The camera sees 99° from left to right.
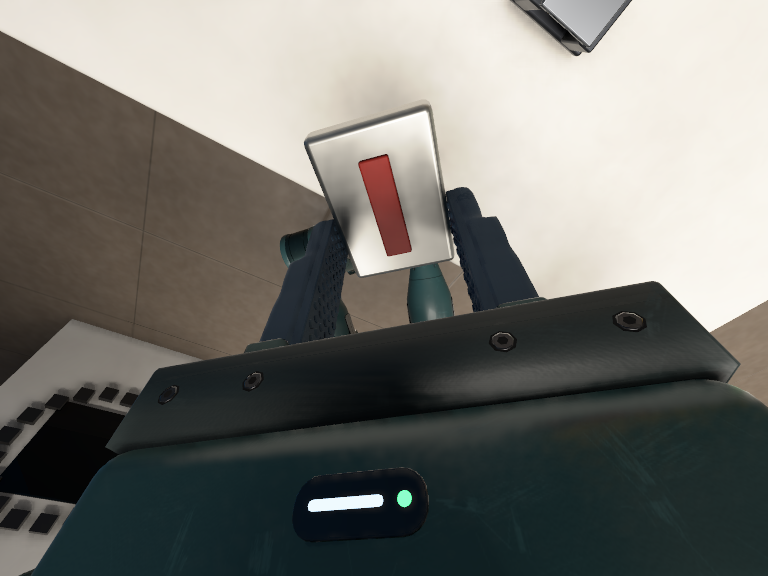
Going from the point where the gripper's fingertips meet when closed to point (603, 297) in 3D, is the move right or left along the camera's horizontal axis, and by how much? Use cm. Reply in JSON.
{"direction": "right", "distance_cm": 3.6}

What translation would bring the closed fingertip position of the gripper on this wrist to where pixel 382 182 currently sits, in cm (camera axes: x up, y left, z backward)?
(1.2, 0.5, 2.1)

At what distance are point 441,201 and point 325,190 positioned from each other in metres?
0.05

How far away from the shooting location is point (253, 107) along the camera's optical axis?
0.33 m

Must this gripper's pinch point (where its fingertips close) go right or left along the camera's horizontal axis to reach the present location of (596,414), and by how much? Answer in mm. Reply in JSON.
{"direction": "right", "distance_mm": 25}

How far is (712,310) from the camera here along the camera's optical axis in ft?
1.63

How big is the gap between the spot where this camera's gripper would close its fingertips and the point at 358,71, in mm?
241

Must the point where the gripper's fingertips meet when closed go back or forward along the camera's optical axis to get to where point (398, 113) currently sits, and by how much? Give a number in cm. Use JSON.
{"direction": "back", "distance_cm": 3.3}

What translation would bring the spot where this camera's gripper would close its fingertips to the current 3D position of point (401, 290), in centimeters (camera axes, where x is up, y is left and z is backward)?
(-4.0, -7.3, -129.8)

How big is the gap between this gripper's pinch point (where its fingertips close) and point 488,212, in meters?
0.29

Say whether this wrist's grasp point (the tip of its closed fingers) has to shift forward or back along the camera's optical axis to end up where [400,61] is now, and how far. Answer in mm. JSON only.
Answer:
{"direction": "forward", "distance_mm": 155}

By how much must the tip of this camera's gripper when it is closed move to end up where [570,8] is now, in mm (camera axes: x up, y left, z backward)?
(172, -130, -85)

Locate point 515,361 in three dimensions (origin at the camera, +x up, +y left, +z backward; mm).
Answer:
(-12, -22, -55)

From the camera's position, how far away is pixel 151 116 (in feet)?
3.34

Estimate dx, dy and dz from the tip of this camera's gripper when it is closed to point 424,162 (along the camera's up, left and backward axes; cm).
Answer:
(1.9, -1.1, 2.4)

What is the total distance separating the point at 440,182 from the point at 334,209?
1.80 inches

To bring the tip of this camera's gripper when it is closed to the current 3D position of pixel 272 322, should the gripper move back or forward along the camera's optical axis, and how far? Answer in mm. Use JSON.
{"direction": "back", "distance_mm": 48}

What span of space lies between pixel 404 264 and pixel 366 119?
0.07m

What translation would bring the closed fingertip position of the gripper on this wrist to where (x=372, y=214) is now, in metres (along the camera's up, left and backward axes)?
(0.002, 0.009, 0.009)

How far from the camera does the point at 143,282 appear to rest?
1.45 metres
